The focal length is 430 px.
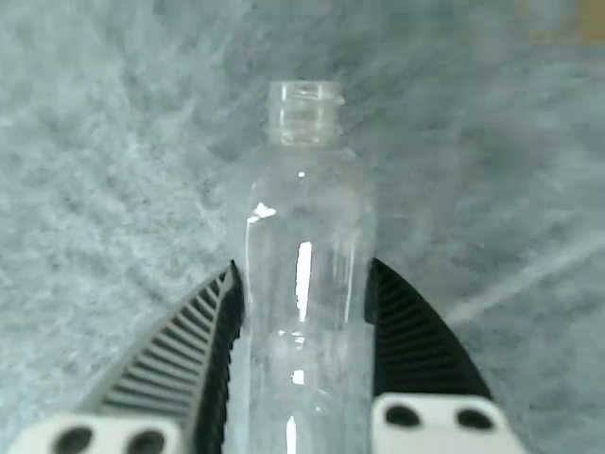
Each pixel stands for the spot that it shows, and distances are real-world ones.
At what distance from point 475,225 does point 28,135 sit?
149 millimetres

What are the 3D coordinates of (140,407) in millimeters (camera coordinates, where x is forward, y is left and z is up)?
(79, 30, -32)

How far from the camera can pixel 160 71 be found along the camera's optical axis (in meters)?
0.129

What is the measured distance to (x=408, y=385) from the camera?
8.5 cm

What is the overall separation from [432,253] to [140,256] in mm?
102

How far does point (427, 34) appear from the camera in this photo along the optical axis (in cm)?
12.4

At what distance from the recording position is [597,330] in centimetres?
15.7

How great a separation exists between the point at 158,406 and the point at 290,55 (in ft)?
0.326

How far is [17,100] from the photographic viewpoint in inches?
5.26

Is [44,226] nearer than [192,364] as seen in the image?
No

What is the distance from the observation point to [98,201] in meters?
0.143

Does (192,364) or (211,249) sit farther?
(211,249)

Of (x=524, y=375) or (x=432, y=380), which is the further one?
(x=524, y=375)

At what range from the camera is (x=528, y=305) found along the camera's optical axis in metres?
0.154

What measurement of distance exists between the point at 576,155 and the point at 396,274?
0.071 meters

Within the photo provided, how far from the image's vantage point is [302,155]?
0.133m

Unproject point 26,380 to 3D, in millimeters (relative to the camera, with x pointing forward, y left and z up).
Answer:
(170, 109, -59)

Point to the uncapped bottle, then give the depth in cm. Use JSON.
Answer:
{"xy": [302, 189], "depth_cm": 13.6}
